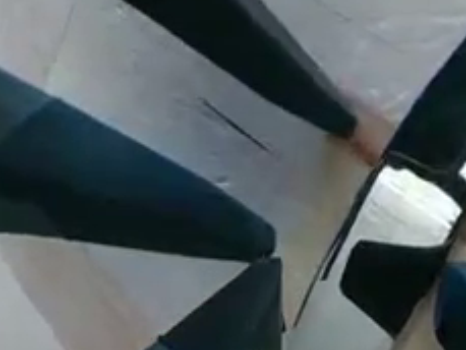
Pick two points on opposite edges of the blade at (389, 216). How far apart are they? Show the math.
Physical size ≈ 1.9 cm
Edge pixels: (358, 198), (448, 250)
Size in the image = √((448 − 358)² + (250 − 198)²) = 104 px
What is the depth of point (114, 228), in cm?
11.3
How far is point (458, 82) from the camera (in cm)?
10.7
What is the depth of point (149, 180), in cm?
12.0
